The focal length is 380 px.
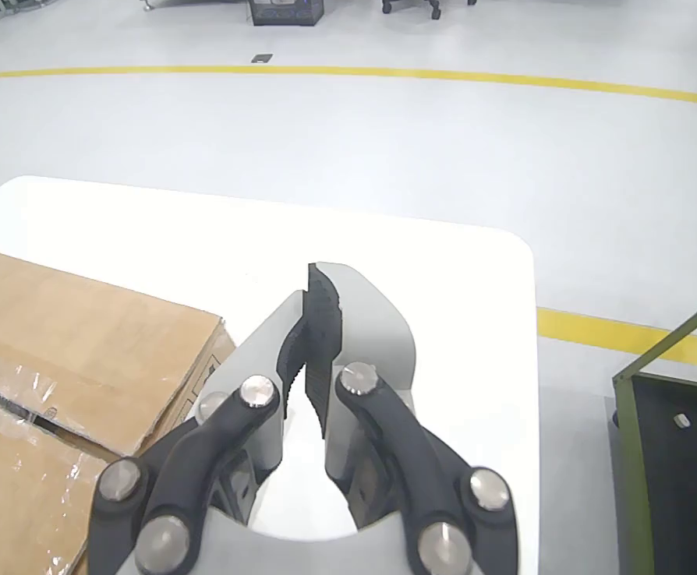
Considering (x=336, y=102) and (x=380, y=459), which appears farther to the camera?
(x=336, y=102)

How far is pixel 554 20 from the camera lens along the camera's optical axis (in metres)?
2.37

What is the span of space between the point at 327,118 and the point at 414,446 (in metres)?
1.95

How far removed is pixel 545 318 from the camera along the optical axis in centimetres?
117.8

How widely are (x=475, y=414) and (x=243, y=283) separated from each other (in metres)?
0.33

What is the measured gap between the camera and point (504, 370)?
43.2 cm

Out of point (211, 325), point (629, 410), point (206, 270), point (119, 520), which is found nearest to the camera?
point (119, 520)

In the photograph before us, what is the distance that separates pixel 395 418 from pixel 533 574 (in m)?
0.36

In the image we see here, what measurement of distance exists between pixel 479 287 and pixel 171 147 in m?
1.75

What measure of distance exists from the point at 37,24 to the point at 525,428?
4.52 m

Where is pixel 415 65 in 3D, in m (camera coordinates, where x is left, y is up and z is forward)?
(-0.366, 1.235, 2.084)

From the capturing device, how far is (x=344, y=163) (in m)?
1.62

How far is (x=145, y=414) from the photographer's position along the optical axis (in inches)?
9.58

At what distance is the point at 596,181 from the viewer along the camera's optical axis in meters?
1.52

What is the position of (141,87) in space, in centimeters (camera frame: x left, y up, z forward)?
(123.6, 119.4, 209.2)

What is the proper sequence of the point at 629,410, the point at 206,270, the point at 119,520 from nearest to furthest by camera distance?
1. the point at 119,520
2. the point at 206,270
3. the point at 629,410

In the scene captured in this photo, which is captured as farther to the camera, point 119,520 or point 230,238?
point 230,238

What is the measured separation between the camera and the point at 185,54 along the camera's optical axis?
7.585 ft

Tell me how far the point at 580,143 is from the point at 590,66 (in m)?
0.75

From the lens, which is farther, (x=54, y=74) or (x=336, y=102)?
(x=54, y=74)

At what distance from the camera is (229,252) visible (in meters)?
0.55

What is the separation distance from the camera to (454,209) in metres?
1.45

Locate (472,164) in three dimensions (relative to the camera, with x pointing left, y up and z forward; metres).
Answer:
(-0.504, 0.510, 1.589)
